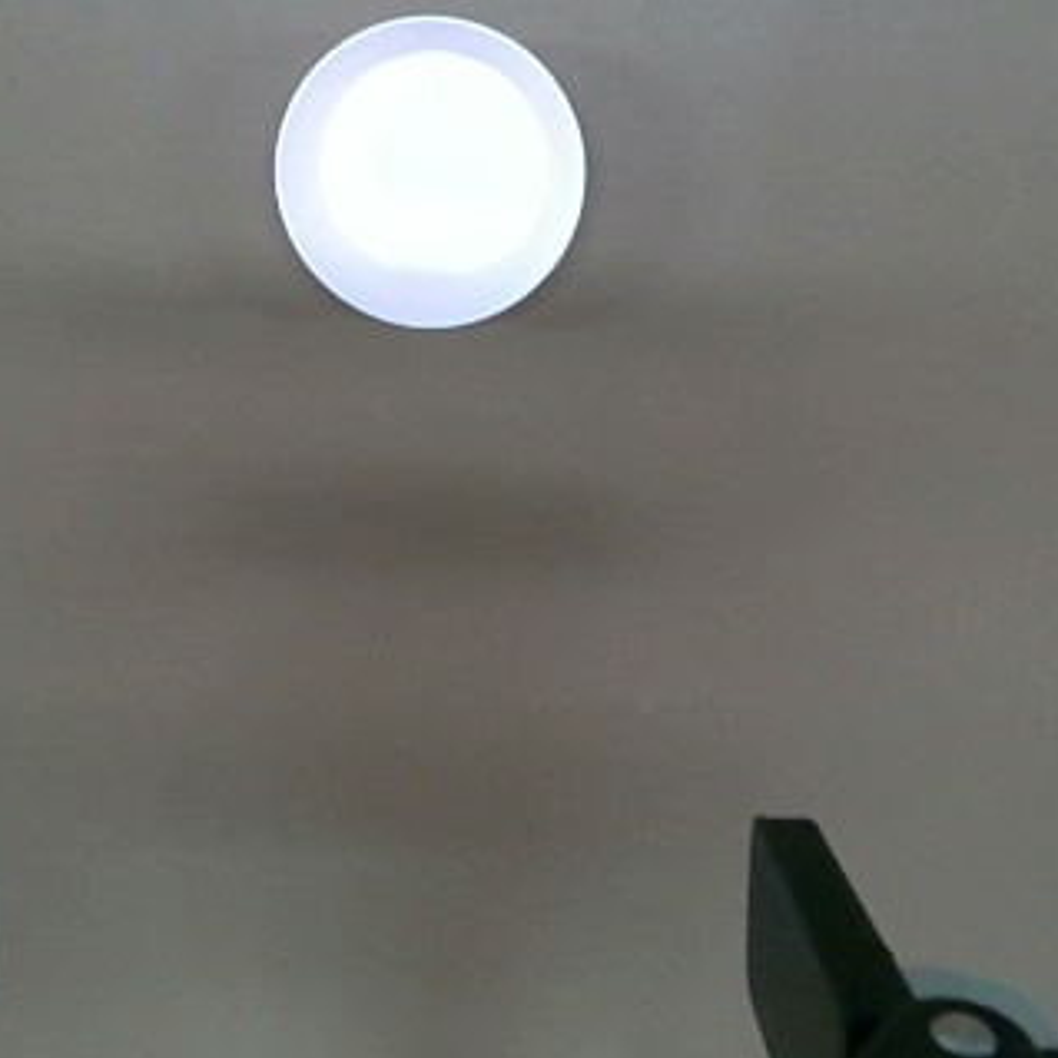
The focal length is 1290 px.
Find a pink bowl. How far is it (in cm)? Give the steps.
Position in the image: (429, 170)
Opposite edges: (273, 174), (588, 174)
Size in pixels = 588 - 273 = 315 px
True size ≈ 12.9 cm
Distance = focal length · true size / size in pixels = 1290 · 12.9 / 315 = 52.8 cm
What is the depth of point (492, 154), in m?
0.537
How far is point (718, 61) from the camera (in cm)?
52.7
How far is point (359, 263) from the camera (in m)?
0.541
